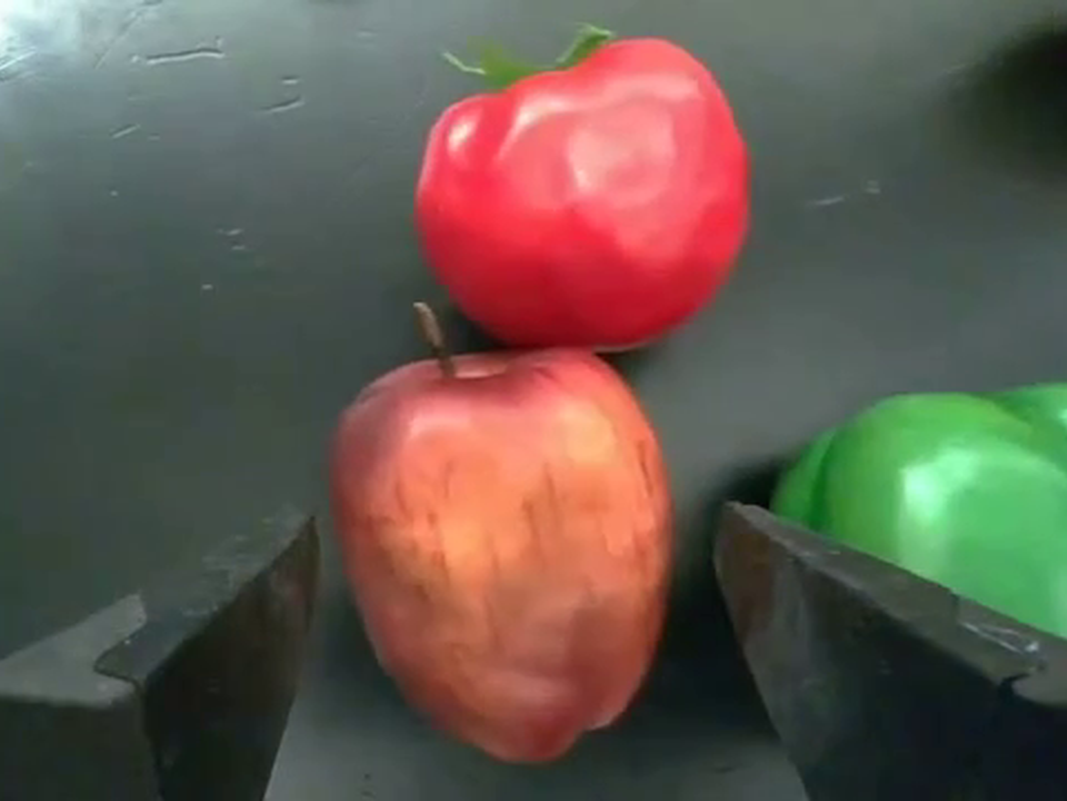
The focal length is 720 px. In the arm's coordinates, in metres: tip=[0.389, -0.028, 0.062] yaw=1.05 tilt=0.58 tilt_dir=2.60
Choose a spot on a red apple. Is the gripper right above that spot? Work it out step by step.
Red apple: pixel (501, 492)
Spot straight below the gripper: (519, 534)
Offset right in the image ≈ -0.003 m
Offset up in the image ≈ 0.007 m
Image right, in the arm's axes = (cos(yaw), sin(yaw)) = (cos(1.05), sin(1.05)) = (0.498, 0.867)
Image up, in the arm's axes = (-sin(yaw), cos(yaw)) = (-0.867, 0.498)
Move = offset right × image right + offset up × image up = -0.003 × (0.498, 0.867) + 0.007 × (-0.867, 0.498) = (-0.008, 0.001) m
Goal = tip + move = (0.389, -0.028) + (-0.008, 0.001) = (0.381, -0.027) m
Length of the move = √((-0.008)² + 0.001²) = 0.008 m
Lined up (within 0.02 m)? 0.008 < 0.02, so yes
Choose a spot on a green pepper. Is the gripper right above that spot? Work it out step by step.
Green pepper: pixel (985, 488)
Spot straight below the gripper: (519, 534)
Offset right in the image ≈ 0.075 m
Offset up in the image ≈ 0.007 m
Image right, in the arm's axes = (cos(yaw), sin(yaw)) = (cos(1.05), sin(1.05)) = (0.498, 0.867)
Image up, in the arm's axes = (-sin(yaw), cos(yaw)) = (-0.867, 0.498)
Move = offset right × image right + offset up × image up = 0.075 × (0.498, 0.867) + 0.007 × (-0.867, 0.498) = (0.031, 0.069) m
Goal = tip + move = (0.389, -0.028) + (0.031, 0.069) = (0.420, 0.041) m
Length of the move = √(0.031² + 0.069²) = 0.076 m
Lined up (within 0.02 m)? 0.076 ≥ 0.02, so no
